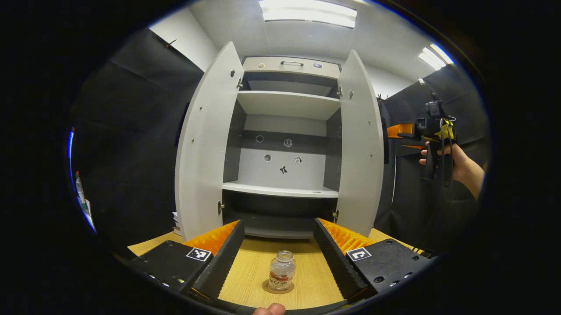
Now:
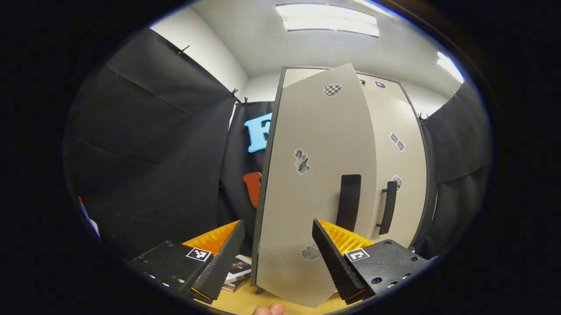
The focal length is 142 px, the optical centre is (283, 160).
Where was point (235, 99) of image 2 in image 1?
hidden
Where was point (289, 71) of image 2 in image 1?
[250, 58]
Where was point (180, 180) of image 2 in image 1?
[162, 146]
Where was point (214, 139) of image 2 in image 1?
hidden
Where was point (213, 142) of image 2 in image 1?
hidden
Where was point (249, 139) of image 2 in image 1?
hidden
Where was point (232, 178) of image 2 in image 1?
hidden
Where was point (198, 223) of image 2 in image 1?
hidden
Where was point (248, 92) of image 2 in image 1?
hidden
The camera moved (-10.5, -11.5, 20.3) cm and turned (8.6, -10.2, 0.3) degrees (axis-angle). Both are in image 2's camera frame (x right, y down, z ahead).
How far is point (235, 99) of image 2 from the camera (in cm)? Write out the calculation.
Match in image 1: hidden, so can't triangulate
Estimated depth ≈ 117.5 cm
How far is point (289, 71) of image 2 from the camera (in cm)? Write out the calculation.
Match in image 1: (250, 58)
Lens distortion: too large to triangulate
Estimated depth ≈ 44.9 cm
